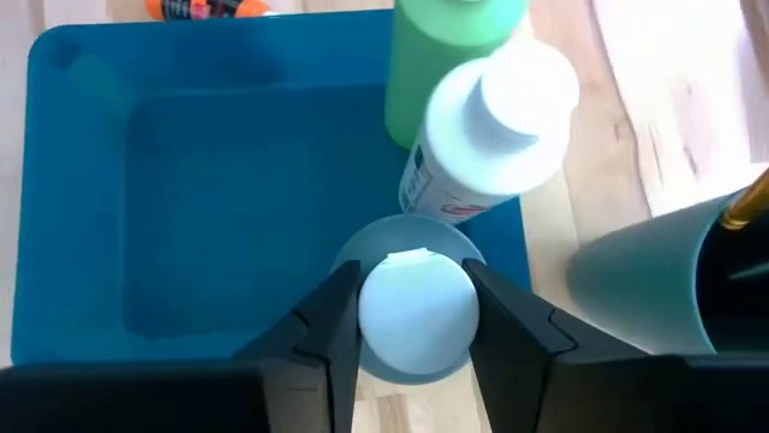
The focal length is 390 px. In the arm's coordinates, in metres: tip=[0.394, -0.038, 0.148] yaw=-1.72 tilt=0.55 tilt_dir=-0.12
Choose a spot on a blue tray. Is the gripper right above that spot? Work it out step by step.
Blue tray: at (182, 217)
Where the gripper would land: (420, 279)
Gap right in the picture ≈ -0.149 m
Gap up in the picture ≈ 0.045 m
Picture right, in the arm's axes = (cos(yaw), sin(yaw)) = (cos(-1.72), sin(-1.72)) = (-0.149, -0.989)
Picture up, in the arm's axes = (-sin(yaw), cos(yaw)) = (0.989, -0.149)
Move = gap right × picture right + gap up × picture up = -0.149 × (-0.149, -0.989) + 0.045 × (0.989, -0.149) = (0.067, 0.141) m
Target = tip + move = (0.394, -0.038) + (0.067, 0.141) = (0.461, 0.103) m
Distance to move = √(0.067² + 0.141²) = 0.156 m
Lined up (within 0.02 m)? 0.156 ≥ 0.02, so no
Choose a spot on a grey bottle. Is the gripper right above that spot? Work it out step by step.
Grey bottle: at (417, 315)
Where the gripper would land: (420, 279)
Gap right in the picture ≈ -0.003 m
Gap up in the picture ≈ -0.009 m
Picture right, in the arm's axes = (cos(yaw), sin(yaw)) = (cos(-1.72), sin(-1.72)) = (-0.149, -0.989)
Picture up, in the arm's axes = (-sin(yaw), cos(yaw)) = (0.989, -0.149)
Move = gap right × picture right + gap up × picture up = -0.003 × (-0.149, -0.989) + (-0.009) × (0.989, -0.149) = (-0.008, 0.004) m
Target = tip + move = (0.394, -0.038) + (-0.008, 0.004) = (0.386, -0.034) m
Distance to move = √((-0.008)² + 0.004²) = 0.009 m
Lined up (within 0.02 m)? 0.009 < 0.02, so yes
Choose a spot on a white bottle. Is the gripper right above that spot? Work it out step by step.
White bottle: at (493, 134)
Where the gripper would land: (420, 279)
Gap right in the picture ≈ 0.022 m
Gap up in the picture ≈ 0.043 m
Picture right, in the arm's axes = (cos(yaw), sin(yaw)) = (cos(-1.72), sin(-1.72)) = (-0.149, -0.989)
Picture up, in the arm's axes = (-sin(yaw), cos(yaw)) = (0.989, -0.149)
Move = gap right × picture right + gap up × picture up = 0.022 × (-0.149, -0.989) + 0.043 × (0.989, -0.149) = (0.039, -0.028) m
Target = tip + move = (0.394, -0.038) + (0.039, -0.028) = (0.433, -0.066) m
Distance to move = √(0.039² + (-0.028)²) = 0.048 m
Lined up (within 0.02 m)? 0.048 ≥ 0.02, so no
